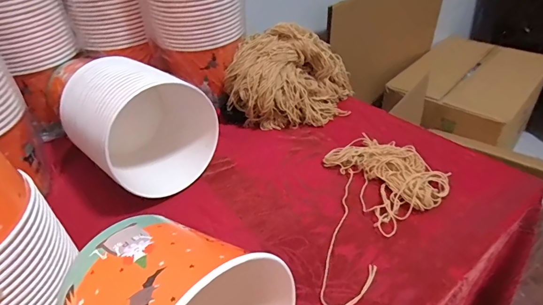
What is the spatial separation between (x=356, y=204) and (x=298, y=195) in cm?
8.1

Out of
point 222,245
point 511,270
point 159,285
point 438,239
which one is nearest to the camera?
point 159,285

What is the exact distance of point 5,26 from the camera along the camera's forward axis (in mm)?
553

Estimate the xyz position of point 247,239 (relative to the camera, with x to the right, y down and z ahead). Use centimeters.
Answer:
(-3.1, 11.0, 45.1)

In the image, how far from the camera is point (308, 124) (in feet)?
2.123

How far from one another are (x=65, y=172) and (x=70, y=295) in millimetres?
365

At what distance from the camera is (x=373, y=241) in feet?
1.437

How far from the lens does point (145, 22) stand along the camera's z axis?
0.630 metres

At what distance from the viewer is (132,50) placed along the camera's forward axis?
0.654 m

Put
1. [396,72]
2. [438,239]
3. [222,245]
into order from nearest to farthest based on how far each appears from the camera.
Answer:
[222,245] → [438,239] → [396,72]

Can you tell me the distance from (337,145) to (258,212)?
185 millimetres

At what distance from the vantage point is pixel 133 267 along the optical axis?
259 millimetres

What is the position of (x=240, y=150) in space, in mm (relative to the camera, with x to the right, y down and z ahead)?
(-52, -3, 591)

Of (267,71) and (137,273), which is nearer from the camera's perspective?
(137,273)

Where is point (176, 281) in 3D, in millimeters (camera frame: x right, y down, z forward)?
(-62, 85, 235)

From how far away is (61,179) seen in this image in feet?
1.855

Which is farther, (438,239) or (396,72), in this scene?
(396,72)

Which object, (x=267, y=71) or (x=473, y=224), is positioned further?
(x=267, y=71)

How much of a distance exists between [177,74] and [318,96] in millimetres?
259

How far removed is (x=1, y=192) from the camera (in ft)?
0.987

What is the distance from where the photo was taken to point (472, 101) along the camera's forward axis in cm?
162.1

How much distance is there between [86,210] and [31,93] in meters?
0.265
